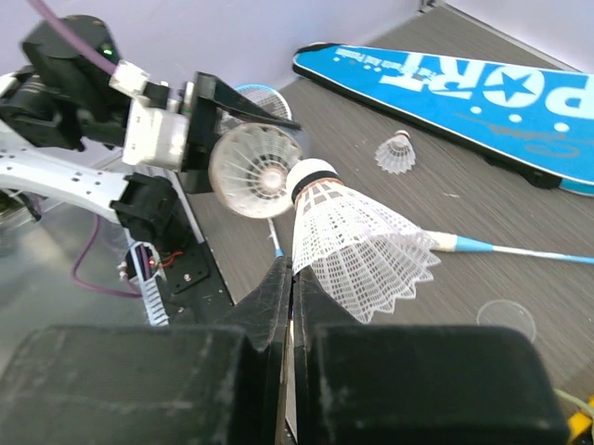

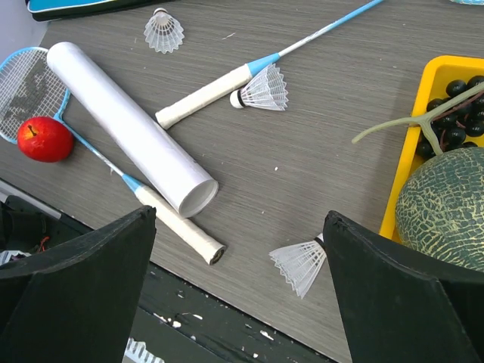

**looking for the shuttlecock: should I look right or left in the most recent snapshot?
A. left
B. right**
A. left

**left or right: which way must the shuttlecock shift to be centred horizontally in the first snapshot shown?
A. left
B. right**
A. left

